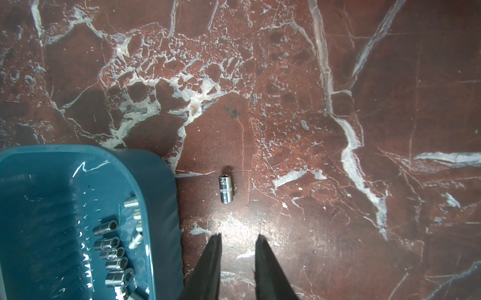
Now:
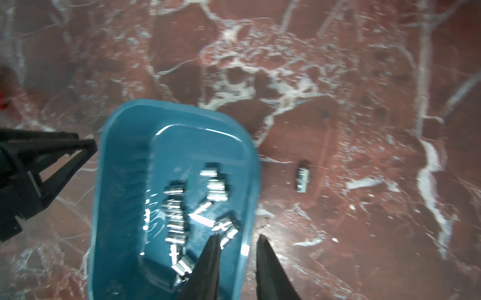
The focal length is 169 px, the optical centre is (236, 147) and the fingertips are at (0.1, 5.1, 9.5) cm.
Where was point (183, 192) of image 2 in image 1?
[112, 229]
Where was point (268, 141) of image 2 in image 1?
[186, 154]
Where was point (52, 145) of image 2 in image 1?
out of view
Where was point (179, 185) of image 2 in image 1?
[106, 223]
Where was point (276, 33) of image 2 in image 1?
[166, 37]
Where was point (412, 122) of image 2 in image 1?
[322, 101]
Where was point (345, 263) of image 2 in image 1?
[292, 266]
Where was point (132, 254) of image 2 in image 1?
out of view
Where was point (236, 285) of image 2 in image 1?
out of view
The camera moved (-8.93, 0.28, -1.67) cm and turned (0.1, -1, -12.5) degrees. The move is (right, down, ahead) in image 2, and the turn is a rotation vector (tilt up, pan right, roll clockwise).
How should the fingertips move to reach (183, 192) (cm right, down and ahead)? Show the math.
Same point in image 1: (112, 229)
Lens distortion: small
Without the rotation = (112, 229) rotated by (-0.1, 1, 12.5) degrees = (102, 200)
Parallax in x = 102 − 183 = -81 px
Pixels from centre = 102 − 236 = -134 px
Depth = (focal length × move right − pixels from centre × move ahead) / parallax = (169 × (-8.93) − (-134) × (-1.67)) / (-81) = (-1509.17 − 223.78) / (-81) = -1732.95 / (-81) = 21.4 cm
Right of the camera ≈ -6.8 cm
Down from the camera ≈ 5.3 cm
Offset = (right, down, depth) − fingertips = (-6.8, 5.3, 21.4) − (0.1, 5.1, 9.5) = (-6.9, 0.2, 11.9) cm
If I closed now, would that point be between the fingertips? no
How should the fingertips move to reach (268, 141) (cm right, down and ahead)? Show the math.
Same point in image 1: (186, 154)
Lens distortion: small
Without the rotation = (186, 154) rotated by (-0.1, 1, 12.5) degrees = (189, 144)
Parallax in x = 189 − 268 = -79 px
Pixels from centre = 189 − 236 = -47 px
Depth = (focal length × move right − pixels from centre × move ahead) / parallax = (169 × (-8.93) − (-47) × (-1.67)) / (-79) = (-1509.17 − 78.49) / (-79) = -1587.66 / (-79) = 20.1 cm
Right of the camera = (x − centre x) × depth / focal length = (268 − 236) × 20.1 / 169 = 3.8 cm
Down from the camera = (y − centre y) × depth / focal length = (141 − 147) × 20.1 / 169 = -0.7 cm
Offset = (right, down, depth) − fingertips = (3.8, -0.7, 20.1) − (0.1, 5.1, 9.5) = (3.7, -5.8, 10.6) cm
If I closed now, would that point be between the fingertips? no
